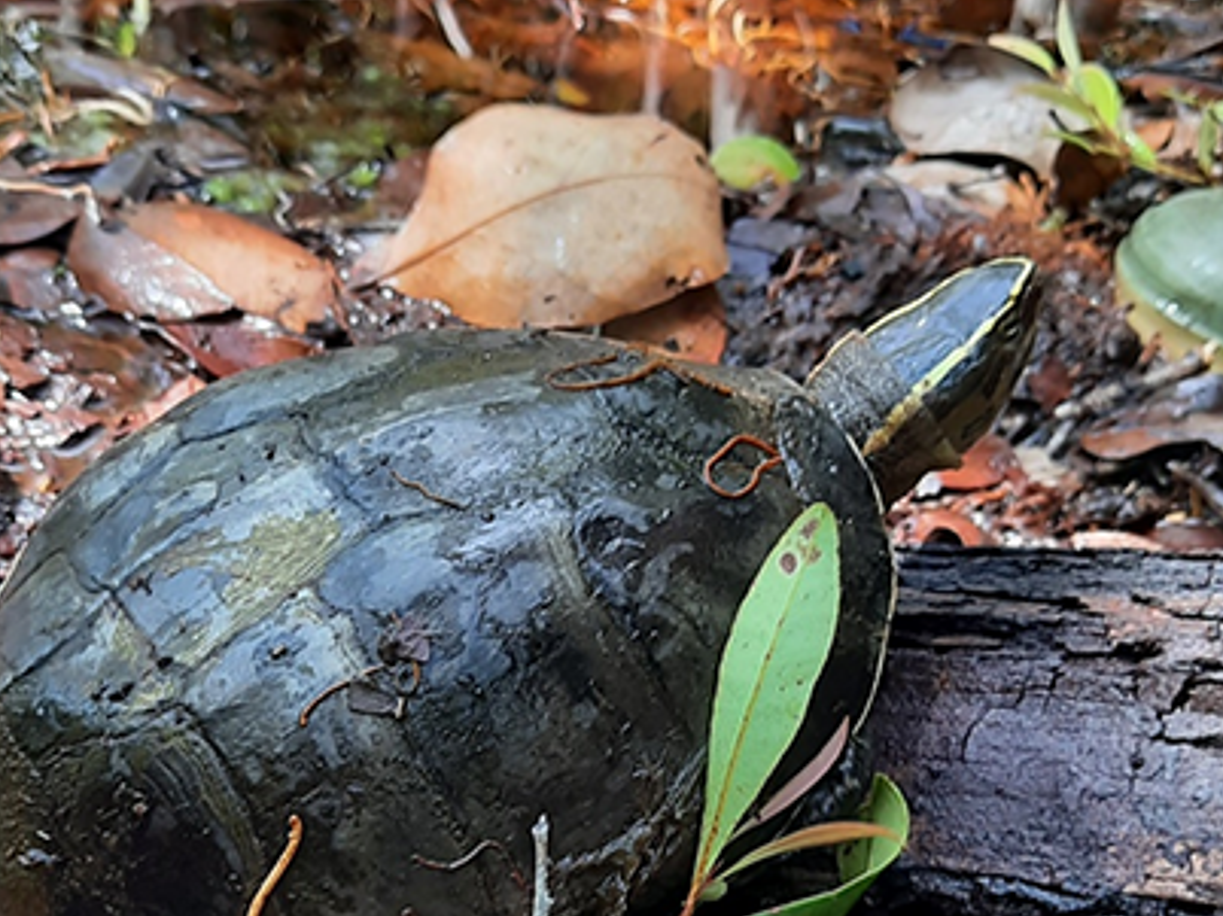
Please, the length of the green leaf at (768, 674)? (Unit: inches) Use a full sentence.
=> The length of the green leaf at (768, 674) is about 2.2 inches.
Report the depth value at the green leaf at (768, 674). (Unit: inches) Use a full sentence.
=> Measured from the camera, the green leaf at (768, 674) is 12.7 inches away.
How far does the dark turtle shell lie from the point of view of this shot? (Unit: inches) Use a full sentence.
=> From the viewpoint of this photo, the dark turtle shell is 13.9 inches away.
